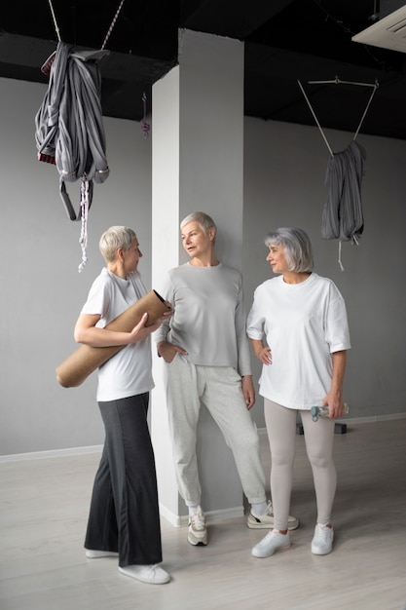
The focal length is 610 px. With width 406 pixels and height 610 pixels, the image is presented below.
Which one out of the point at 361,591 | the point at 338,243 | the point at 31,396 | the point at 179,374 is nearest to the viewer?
the point at 361,591

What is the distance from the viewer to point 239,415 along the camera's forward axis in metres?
3.00

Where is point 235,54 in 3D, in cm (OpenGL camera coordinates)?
(17, 133, -323)

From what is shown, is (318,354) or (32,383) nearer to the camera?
(318,354)

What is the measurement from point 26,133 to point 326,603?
11.6 ft

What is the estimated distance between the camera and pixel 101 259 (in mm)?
4594

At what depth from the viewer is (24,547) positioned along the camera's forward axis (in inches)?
111

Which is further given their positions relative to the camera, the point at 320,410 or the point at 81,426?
the point at 81,426

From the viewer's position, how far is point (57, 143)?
2.30m

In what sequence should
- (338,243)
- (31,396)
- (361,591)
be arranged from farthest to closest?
(338,243), (31,396), (361,591)

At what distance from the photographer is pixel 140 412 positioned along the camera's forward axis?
2.47m

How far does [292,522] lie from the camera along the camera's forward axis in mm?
3033

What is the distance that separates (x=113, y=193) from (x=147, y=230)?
0.39 meters

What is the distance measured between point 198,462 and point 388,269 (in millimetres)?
3369

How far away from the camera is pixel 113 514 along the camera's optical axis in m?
2.67

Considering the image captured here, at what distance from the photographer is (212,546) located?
2828mm

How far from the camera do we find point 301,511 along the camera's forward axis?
10.7ft

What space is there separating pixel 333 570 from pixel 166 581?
2.29ft

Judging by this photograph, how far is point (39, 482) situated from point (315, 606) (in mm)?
2099

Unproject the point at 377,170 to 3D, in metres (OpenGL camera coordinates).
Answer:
(1.63, 1.26, -5.71)

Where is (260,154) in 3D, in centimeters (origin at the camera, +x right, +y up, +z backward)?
(49, 128, -518)

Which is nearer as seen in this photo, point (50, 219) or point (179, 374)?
point (179, 374)

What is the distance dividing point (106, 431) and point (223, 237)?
1.24 metres
